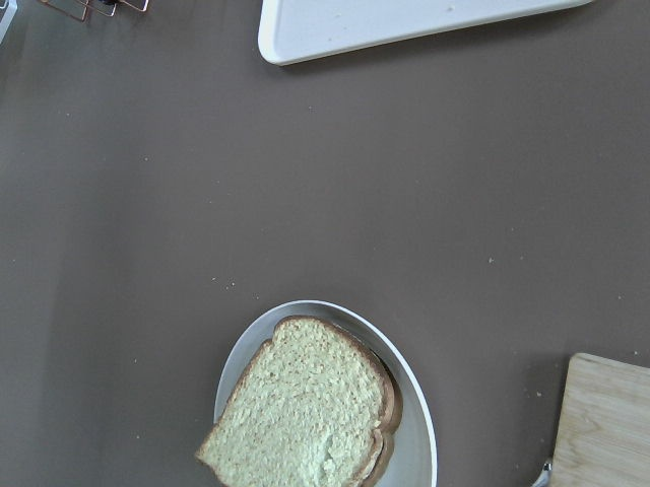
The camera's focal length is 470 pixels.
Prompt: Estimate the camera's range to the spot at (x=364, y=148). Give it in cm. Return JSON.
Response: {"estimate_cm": 37.8}

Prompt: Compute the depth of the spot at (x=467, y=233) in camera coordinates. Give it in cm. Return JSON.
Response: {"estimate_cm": 31.9}

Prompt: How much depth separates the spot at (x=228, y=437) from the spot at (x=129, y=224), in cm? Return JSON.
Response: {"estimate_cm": 22.4}

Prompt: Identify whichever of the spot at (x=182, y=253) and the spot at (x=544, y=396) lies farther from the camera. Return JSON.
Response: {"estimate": "spot at (x=182, y=253)"}

